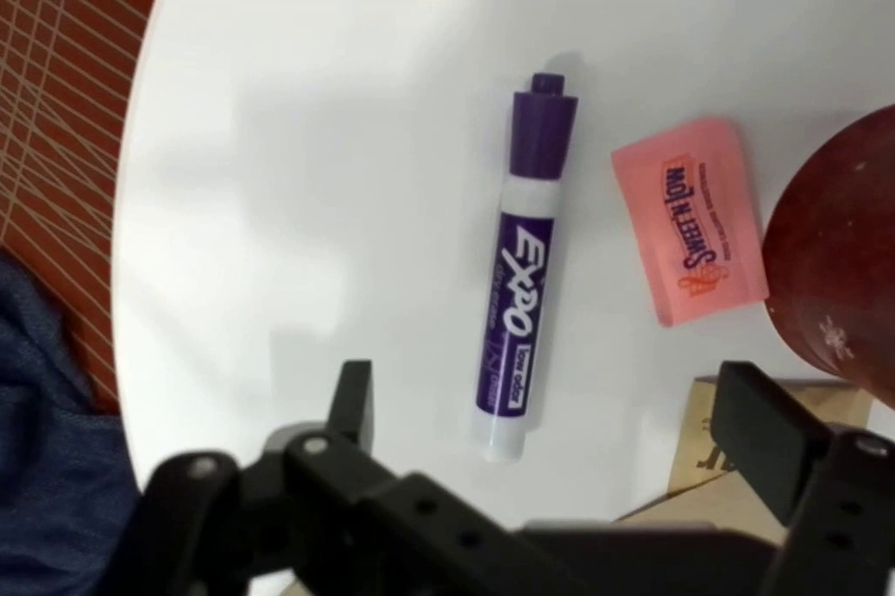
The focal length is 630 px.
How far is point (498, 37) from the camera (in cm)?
18.0
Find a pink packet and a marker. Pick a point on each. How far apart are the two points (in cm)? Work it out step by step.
Pink packet: at (680, 171), depth ≈ 19.3 cm
Marker: at (542, 106), depth ≈ 17.4 cm
Difference across the image ≈ 4.8 cm
Depth difference = 19.3 − 17.4 = 1.9 cm
Straight-line distance = √(difference across the image² + depth difference²) = √(4.8² + 1.9²) = 5.2 cm
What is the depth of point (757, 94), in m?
0.188
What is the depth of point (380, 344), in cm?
21.2
